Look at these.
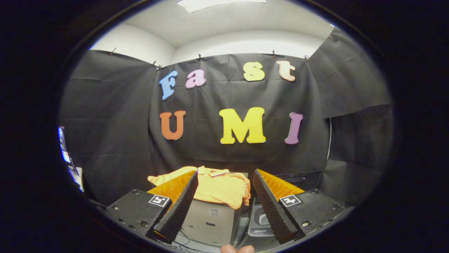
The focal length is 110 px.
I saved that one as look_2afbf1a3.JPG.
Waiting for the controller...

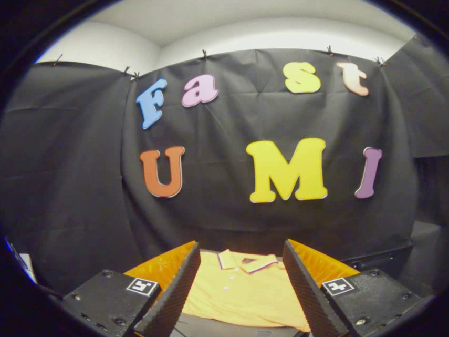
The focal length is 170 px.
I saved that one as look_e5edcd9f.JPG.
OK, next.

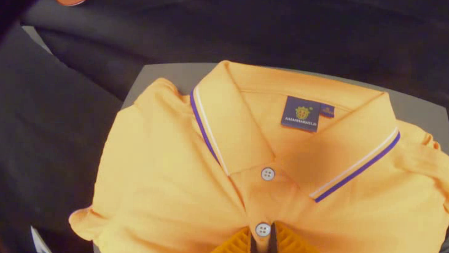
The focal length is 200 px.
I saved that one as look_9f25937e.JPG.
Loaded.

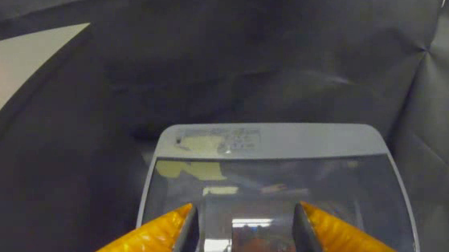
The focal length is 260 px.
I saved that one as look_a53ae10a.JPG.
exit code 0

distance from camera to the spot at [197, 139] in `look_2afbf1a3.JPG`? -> 96 cm.
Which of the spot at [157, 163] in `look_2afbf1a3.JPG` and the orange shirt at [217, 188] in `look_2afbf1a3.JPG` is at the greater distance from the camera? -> The spot at [157, 163] in `look_2afbf1a3.JPG`.
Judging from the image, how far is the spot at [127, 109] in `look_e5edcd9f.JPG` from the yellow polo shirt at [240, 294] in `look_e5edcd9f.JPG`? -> 125 cm.
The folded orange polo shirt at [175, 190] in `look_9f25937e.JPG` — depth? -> 14 cm.
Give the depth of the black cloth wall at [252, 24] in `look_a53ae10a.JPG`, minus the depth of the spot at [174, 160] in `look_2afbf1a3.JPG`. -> -38 cm.
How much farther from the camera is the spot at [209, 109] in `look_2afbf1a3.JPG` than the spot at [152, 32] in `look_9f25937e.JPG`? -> 38 cm.
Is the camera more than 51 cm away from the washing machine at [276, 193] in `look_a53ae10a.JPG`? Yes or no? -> No.
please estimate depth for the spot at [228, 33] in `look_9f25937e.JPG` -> 53 cm.
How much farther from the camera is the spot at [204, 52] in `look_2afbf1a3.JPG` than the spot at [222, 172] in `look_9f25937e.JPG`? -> 96 cm.
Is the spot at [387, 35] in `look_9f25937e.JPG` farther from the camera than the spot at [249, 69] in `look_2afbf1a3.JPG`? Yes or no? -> No.
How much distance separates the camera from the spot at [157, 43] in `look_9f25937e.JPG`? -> 60 cm.
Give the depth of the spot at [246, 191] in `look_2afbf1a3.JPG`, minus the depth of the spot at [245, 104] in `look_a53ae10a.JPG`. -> -53 cm.
